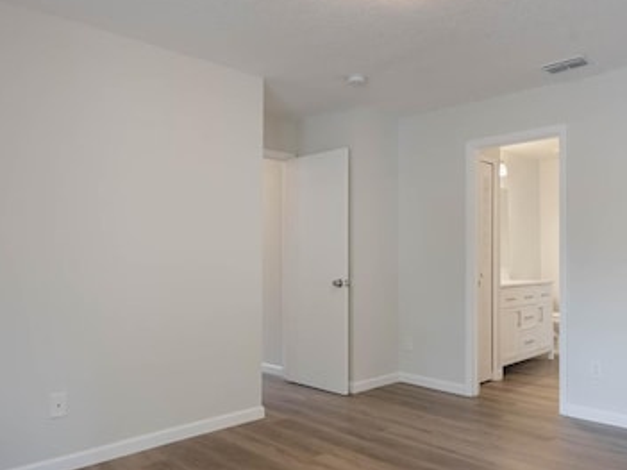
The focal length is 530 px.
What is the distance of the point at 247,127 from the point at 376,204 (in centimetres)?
144

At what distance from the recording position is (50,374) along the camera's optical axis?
290 cm

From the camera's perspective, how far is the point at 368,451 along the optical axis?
302cm

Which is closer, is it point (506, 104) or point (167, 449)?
point (167, 449)

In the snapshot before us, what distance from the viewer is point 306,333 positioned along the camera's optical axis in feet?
15.4

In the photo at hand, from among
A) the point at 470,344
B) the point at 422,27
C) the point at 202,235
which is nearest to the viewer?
the point at 422,27

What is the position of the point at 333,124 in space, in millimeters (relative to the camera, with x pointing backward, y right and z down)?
(-4655, 191, -964)

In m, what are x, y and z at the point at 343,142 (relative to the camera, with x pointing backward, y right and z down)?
(-4.54, 0.28, -0.79)

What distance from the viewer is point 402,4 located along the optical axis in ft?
8.60

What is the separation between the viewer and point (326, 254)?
453 centimetres

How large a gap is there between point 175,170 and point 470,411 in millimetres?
2647

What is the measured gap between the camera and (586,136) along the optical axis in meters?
3.52

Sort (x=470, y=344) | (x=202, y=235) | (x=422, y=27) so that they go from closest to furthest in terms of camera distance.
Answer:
(x=422, y=27) → (x=202, y=235) → (x=470, y=344)

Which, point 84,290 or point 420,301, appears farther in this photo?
point 420,301

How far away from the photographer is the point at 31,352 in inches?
112

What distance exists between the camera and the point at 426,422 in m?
3.52

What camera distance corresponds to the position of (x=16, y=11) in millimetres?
2863

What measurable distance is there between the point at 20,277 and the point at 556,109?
3526mm

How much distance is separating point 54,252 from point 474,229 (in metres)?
2.98

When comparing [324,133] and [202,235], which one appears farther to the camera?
[324,133]

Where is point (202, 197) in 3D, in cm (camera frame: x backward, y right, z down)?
(-349, -69, -24)

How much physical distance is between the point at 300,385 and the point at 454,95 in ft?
9.18

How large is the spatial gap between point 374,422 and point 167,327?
1509 millimetres
